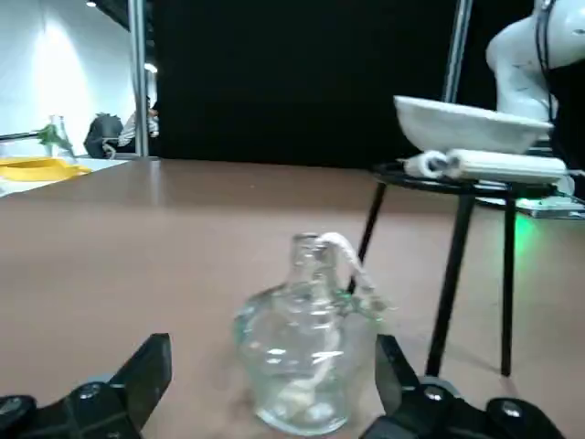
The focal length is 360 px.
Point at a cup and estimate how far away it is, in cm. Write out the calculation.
Location: (466, 123)
Opposite edges: (398, 120), (533, 142)
Span in the image = √((533 − 398)² + (142 − 120)²) = 137 px
True span ≈ 5.3 cm
Distance from the camera = focal length × true span ÷ span in the image = 360 × 5.3 ÷ 137 = 13.9 cm
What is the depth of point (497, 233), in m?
0.571
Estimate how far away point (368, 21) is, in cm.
125.0
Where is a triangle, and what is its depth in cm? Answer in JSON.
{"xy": [484, 164], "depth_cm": 13.4}
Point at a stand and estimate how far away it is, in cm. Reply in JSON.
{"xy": [454, 240], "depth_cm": 15.5}
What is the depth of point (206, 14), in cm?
122.3
